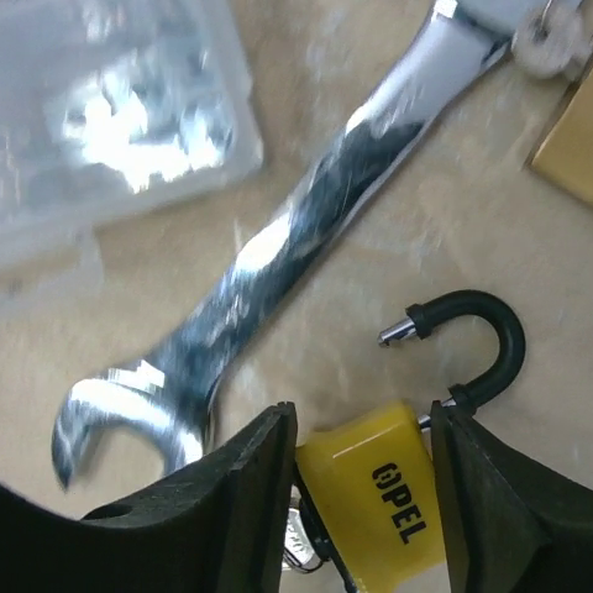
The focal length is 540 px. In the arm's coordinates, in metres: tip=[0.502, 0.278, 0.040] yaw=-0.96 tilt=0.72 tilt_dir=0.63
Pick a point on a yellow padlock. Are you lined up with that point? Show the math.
Yellow padlock: pixel (376, 488)
Spot straight below the gripper: (362, 434)
Error right in the image ≈ 0.004 m
Error up in the image ≈ -0.012 m
Image right, in the arm's axes = (cos(yaw), sin(yaw)) = (cos(-0.96), sin(-0.96)) = (0.574, -0.819)
Image up, in the arm's axes = (-sin(yaw), cos(yaw)) = (0.819, 0.574)
Move = error right × image right + error up × image up = 0.004 × (0.574, -0.819) + (-0.012) × (0.819, 0.574) = (-0.008, -0.010) m
Goal = tip + move = (0.502, 0.278) + (-0.008, -0.010) = (0.494, 0.268) m
Length of the move = √((-0.008)² + (-0.010)²) = 0.013 m
Lined up (within 0.02 m)? 0.013 < 0.02, so yes
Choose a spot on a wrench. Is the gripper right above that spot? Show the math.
Wrench: pixel (295, 260)
Spot straight below the gripper: (362, 434)
Error right in the image ≈ -0.020 m
Error up in the image ≈ 0.048 m
Image right, in the arm's axes = (cos(yaw), sin(yaw)) = (cos(-0.96), sin(-0.96)) = (0.574, -0.819)
Image up, in the arm's axes = (-sin(yaw), cos(yaw)) = (0.819, 0.574)
Move = error right × image right + error up × image up = -0.020 × (0.574, -0.819) + 0.048 × (0.819, 0.574) = (0.028, 0.044) m
Goal = tip + move = (0.502, 0.278) + (0.028, 0.044) = (0.530, 0.322) m
Length of the move = √(0.028² + 0.044²) = 0.052 m
Lined up (within 0.02 m)? 0.052 ≥ 0.02, so no
